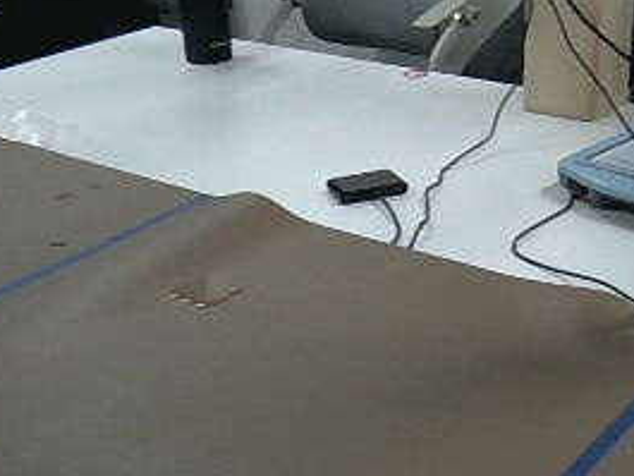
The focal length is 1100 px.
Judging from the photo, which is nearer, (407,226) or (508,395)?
(508,395)

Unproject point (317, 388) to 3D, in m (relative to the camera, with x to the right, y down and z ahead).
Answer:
(0.000, 0.082, 0.599)

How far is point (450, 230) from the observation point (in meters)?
1.02

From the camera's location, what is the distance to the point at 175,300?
706 millimetres

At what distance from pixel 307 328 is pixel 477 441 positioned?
0.506ft

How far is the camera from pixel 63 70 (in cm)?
153.5

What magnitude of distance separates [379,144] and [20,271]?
0.56 meters

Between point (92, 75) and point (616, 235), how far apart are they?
2.626 feet

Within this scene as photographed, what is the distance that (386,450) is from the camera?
54.0cm

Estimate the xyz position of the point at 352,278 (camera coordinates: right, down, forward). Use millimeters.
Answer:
(24, 27, 723)

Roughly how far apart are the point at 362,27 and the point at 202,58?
1087 mm

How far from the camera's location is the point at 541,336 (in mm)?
638

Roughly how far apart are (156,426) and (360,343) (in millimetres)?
136

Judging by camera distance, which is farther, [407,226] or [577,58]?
[577,58]

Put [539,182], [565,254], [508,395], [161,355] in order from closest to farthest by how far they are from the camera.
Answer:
[508,395]
[161,355]
[565,254]
[539,182]

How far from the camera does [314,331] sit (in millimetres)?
660

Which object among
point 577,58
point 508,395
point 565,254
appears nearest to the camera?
point 508,395

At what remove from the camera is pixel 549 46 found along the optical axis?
4.117 ft

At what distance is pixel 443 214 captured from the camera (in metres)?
1.05

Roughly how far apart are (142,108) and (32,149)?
0.40 m

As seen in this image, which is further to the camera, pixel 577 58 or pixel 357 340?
pixel 577 58

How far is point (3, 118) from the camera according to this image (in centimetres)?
136.2

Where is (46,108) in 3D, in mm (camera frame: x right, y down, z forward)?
(-330, -157, 1382)
